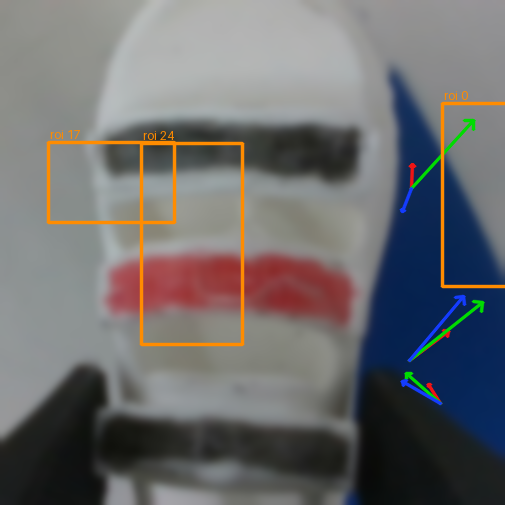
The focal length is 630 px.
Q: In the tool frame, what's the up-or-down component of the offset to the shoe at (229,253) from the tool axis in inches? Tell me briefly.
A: Looks like 1.6 inches up.
